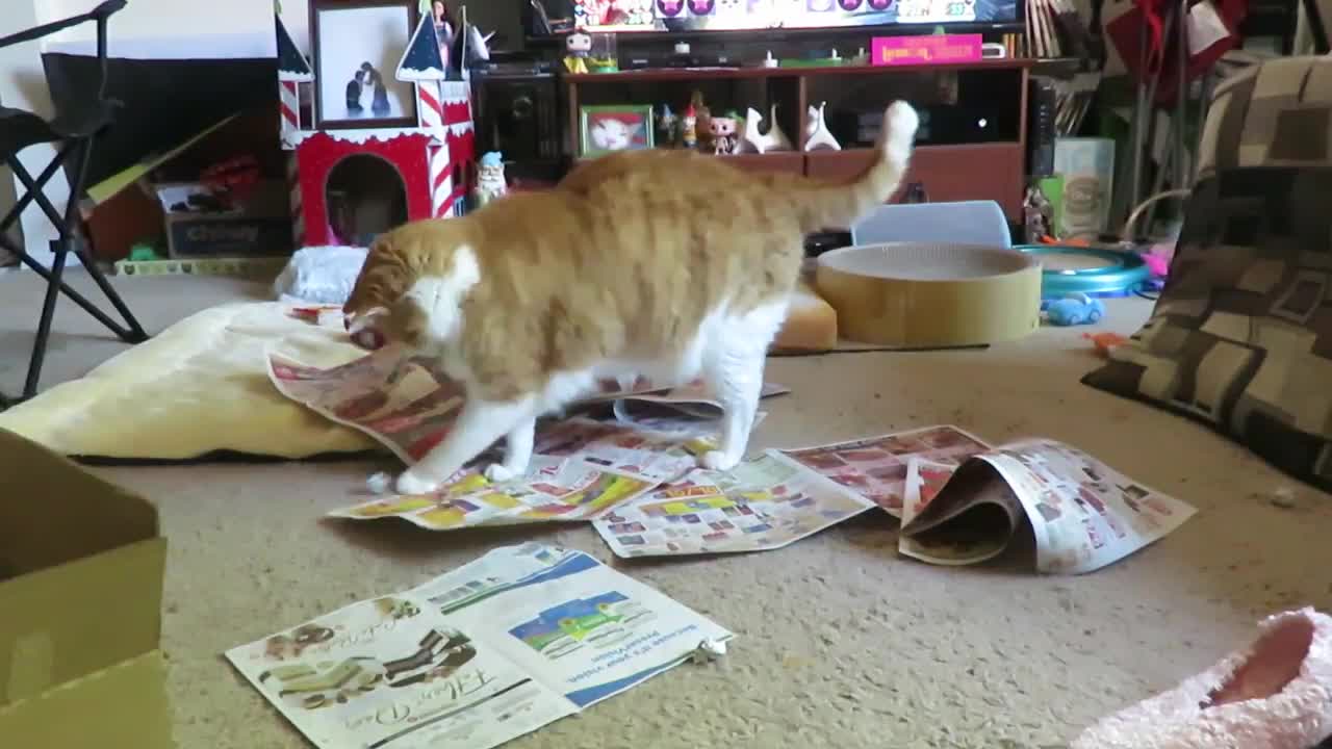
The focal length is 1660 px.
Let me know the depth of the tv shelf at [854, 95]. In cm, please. ~358.1 centimeters
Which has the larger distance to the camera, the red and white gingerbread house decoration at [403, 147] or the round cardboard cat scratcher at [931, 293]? the red and white gingerbread house decoration
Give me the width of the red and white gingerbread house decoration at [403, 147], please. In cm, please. ~38.7 centimeters
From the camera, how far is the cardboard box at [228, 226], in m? ~3.447 meters
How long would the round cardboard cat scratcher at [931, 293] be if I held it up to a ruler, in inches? ~14.0 inches
